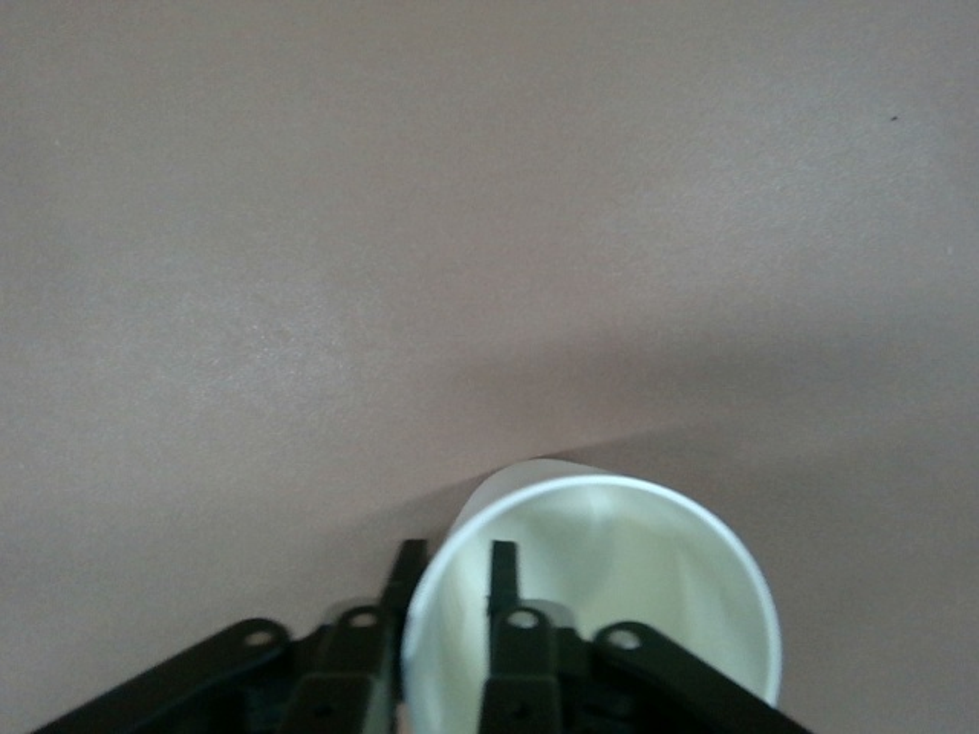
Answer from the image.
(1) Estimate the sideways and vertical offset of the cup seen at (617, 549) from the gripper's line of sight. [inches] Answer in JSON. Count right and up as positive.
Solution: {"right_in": 2, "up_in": 0}
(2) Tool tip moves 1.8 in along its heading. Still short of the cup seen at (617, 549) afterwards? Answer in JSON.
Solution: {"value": false}
